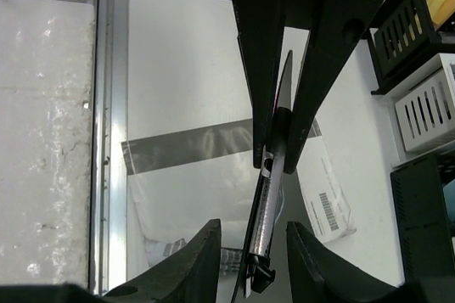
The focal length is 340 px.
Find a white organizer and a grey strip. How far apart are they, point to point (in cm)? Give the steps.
White organizer: pixel (428, 114), depth ~ 42.5 cm
Grey strip: pixel (211, 142), depth ~ 42.2 cm
Difference in the image plane ~ 27.9 cm
Depth difference = 42.5 - 42.2 = 0.3 cm
Straight-line distance = sqrt(difference in the image plane**2 + depth difference**2) = sqrt(27.9**2 + 0.3**2) = 27.9 cm
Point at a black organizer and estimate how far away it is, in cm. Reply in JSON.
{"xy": [405, 40], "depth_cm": 44.7}
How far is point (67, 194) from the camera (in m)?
0.364
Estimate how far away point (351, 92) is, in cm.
50.2
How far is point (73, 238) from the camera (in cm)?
35.5
